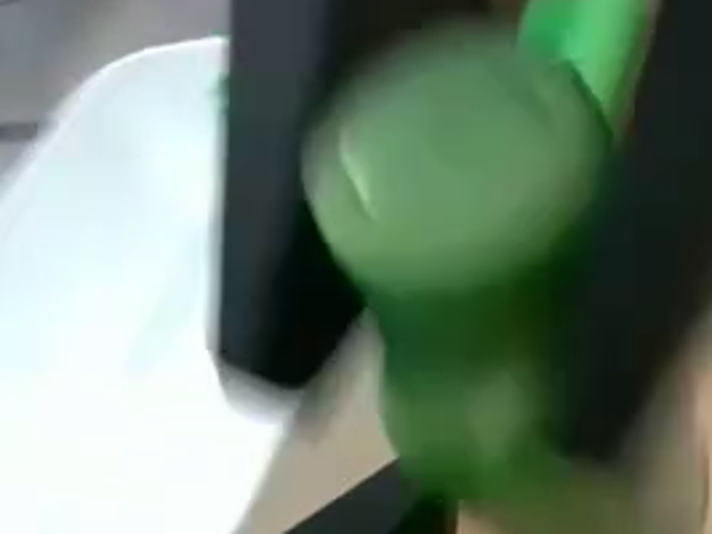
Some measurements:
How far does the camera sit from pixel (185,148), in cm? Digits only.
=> 35.4
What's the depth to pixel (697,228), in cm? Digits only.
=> 5.8
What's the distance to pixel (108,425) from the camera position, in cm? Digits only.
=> 34.1
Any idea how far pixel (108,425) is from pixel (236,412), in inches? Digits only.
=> 2.1
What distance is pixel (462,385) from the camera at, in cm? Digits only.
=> 6.5
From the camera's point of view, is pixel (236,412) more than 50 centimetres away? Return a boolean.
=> false
